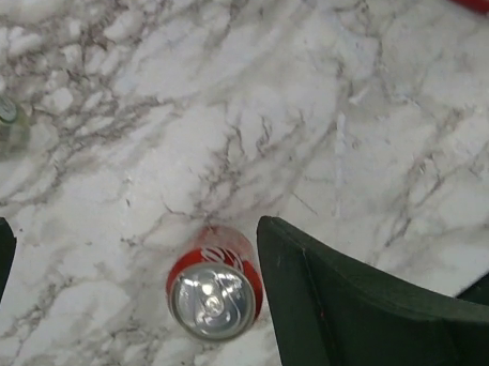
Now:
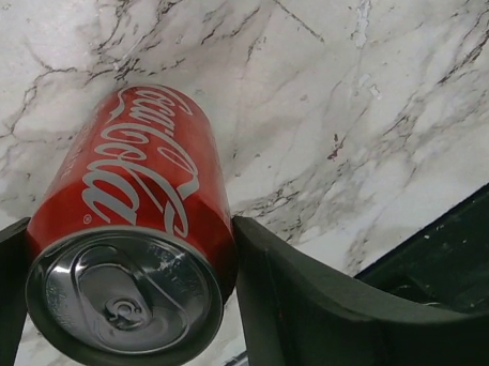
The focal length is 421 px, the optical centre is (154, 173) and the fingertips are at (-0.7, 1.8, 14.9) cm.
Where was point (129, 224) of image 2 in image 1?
[220, 263]
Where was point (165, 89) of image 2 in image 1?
[231, 228]
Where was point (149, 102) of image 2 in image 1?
[223, 231]
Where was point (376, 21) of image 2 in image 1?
[345, 208]
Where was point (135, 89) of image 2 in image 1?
[216, 226]
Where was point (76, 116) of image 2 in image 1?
[179, 238]
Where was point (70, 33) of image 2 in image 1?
[185, 195]
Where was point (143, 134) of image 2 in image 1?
[221, 240]
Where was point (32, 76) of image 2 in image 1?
[160, 214]
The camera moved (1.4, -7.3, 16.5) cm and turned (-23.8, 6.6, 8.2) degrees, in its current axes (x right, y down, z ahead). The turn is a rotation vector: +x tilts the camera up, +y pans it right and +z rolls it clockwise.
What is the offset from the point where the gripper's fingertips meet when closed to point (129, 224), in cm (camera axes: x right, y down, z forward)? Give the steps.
Match in image 1: (220, 263)
Lens distortion: small
Without the rotation = (220, 263) rotated by (23.8, -6.6, -8.2) degrees = (170, 79)
Parallax in y = 79 - 224 = -145 px
Pixels from centre = 79 - 173 = -94 px
Depth = (focal length * move down - pixels from centre * move ahead) / parallax = (421 * (-7.3) - (-94) * 16.5) / (-145) = (-3073.3 - (-1551)) / (-145) = -1522.3 / (-145) = 10.5 cm
Right of the camera = (x - centre x) * depth / focal length = (129 - 154) * 10.5 / 421 = -0.6 cm
Down from the camera = (y - centre y) * depth / focal length = (224 - 173) * 10.5 / 421 = 1.3 cm
Offset = (right, down, depth) - fingertips = (-0.6, 1.3, 10.5) - (-0.7, 1.8, 14.9) = (0.1, -0.5, -4.4) cm
Would the fingertips close on that exact spot? no
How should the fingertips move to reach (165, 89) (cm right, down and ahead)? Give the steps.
Match in image 1: (231, 228)
Lens distortion: small
Without the rotation = (231, 228) rotated by (23.8, -6.6, -8.2) degrees = (177, 42)
Parallax in y = 42 - 89 = -47 px
Pixels from centre = 42 - 173 = -131 px
Depth = (focal length * move down - pixels from centre * move ahead) / parallax = (421 * (-7.3) - (-131) * 16.5) / (-47) = (-3073.3 - (-2161.5)) / (-47) = -911.8 / (-47) = 19.4 cm
Right of the camera = (x - centre x) * depth / focal length = (165 - 154) * 19.4 / 421 = 0.5 cm
Down from the camera = (y - centre y) * depth / focal length = (89 - 173) * 19.4 / 421 = -3.9 cm
Offset = (right, down, depth) - fingertips = (0.5, -3.9, 19.4) - (-0.7, 1.8, 14.9) = (1.2, -5.7, 4.5) cm
Would the fingertips close on that exact spot? no
